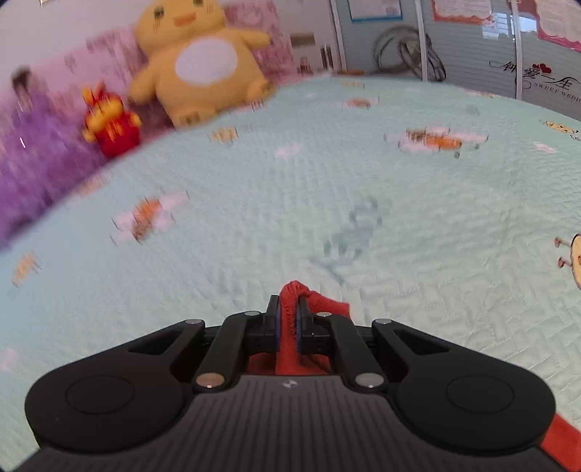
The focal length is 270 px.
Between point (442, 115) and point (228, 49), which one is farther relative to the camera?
point (228, 49)

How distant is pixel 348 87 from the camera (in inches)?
33.34

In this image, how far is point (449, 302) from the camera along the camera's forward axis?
17.2cm

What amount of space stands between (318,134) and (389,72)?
5.474 feet

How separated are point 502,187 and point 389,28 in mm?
1845

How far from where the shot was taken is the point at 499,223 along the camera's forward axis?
21.6 centimetres

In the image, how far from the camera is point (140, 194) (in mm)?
450

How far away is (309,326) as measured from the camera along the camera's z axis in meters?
0.10

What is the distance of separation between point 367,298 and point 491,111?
2.096 feet

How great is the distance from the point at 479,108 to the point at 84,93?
51.26 inches

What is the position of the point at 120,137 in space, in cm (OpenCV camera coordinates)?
(-55.6, -32.5, 70.5)

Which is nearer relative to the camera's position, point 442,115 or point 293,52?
point 442,115

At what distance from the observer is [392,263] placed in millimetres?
214

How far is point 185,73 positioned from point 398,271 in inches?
36.07

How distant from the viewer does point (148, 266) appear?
0.28 m

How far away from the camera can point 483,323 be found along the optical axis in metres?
0.15

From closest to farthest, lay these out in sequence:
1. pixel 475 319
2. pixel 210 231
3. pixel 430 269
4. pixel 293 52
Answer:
pixel 475 319, pixel 430 269, pixel 210 231, pixel 293 52

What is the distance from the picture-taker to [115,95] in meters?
0.72

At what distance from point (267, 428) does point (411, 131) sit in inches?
19.67

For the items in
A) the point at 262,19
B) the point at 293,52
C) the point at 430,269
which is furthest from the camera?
the point at 293,52

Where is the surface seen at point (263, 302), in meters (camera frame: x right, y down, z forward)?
(-0.023, 0.051, 0.211)

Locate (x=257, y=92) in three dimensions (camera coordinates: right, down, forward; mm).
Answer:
(-127, -532, 880)

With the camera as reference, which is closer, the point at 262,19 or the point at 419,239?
the point at 419,239
